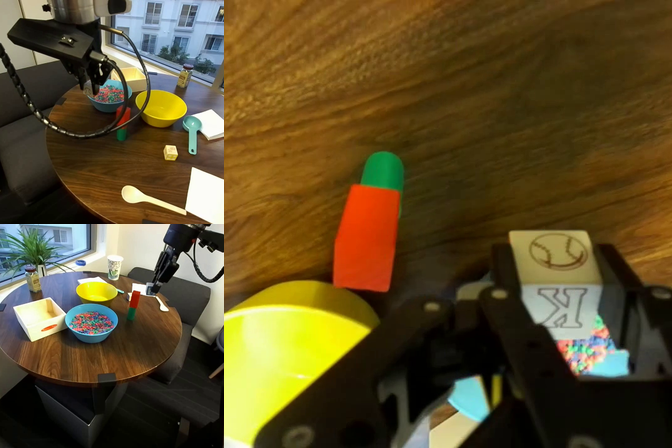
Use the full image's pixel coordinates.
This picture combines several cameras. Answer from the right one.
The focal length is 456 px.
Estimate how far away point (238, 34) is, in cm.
27.8
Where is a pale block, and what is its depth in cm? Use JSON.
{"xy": [558, 280], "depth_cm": 15.2}
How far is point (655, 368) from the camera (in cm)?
10.5
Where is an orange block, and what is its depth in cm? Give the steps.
Position in the image: (368, 239)
Endpoints: (336, 234), (395, 241)
Apparent size = √((395 - 336)² + (241 - 234)²) = 59 px
Real size ≈ 3.0 cm
Depth = focal length × real size / apparent size = 456 × 3.0 / 59 = 23.2 cm
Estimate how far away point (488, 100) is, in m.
0.312
